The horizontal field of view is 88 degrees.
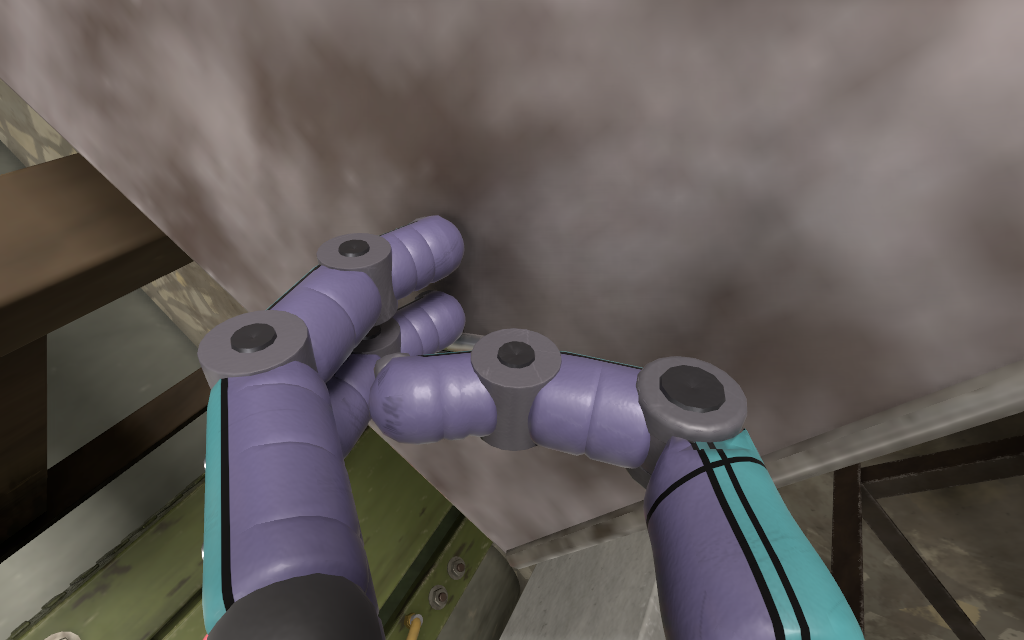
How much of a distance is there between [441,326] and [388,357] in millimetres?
21

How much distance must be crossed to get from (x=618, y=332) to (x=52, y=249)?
0.871 ft

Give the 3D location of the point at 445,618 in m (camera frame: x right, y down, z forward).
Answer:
(-0.087, 0.393, 0.698)

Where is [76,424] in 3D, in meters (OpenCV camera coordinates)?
(-1.146, 0.275, 1.396)

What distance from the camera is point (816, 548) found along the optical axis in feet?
3.029

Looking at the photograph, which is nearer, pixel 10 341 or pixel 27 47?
pixel 27 47

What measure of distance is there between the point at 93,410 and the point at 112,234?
5.034ft

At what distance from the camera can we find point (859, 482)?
25.57 inches

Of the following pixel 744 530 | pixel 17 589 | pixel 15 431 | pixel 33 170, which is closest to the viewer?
pixel 744 530

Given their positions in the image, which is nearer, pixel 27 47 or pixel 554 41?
pixel 554 41

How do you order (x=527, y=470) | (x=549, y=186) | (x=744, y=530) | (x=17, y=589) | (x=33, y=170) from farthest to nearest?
1. (x=17, y=589)
2. (x=33, y=170)
3. (x=527, y=470)
4. (x=549, y=186)
5. (x=744, y=530)

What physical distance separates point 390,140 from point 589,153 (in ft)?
0.114

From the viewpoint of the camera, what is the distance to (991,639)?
0.854 metres

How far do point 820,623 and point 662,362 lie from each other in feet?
0.108

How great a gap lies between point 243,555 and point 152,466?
5.807 feet

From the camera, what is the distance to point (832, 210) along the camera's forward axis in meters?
0.063

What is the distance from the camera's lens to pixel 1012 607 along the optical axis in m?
0.806

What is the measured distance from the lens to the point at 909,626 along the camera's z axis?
0.919 meters

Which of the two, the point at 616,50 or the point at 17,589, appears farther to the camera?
the point at 17,589

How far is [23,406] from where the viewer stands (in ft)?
1.134

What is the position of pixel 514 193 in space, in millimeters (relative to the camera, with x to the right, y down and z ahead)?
(0, -20, 82)

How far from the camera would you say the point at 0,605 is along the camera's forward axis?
119.0 centimetres

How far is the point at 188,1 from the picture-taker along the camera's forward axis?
3.64 inches
